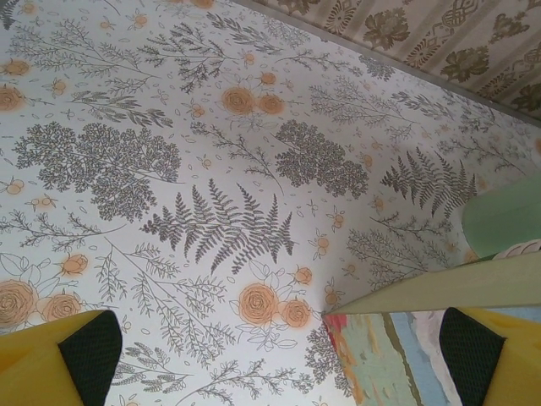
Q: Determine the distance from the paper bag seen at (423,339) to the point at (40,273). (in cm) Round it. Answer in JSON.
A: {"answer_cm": 31}
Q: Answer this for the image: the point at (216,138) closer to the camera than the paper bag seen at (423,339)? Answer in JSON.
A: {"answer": false}
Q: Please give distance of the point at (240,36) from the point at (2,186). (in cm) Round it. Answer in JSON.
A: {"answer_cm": 32}
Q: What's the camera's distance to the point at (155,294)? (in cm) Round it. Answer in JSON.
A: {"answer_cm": 31}
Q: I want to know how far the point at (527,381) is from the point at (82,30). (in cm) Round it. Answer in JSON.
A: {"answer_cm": 48}
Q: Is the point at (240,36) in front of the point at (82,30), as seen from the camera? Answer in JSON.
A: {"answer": false}
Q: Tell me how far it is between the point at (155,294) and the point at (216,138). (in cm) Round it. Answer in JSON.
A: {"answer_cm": 18}
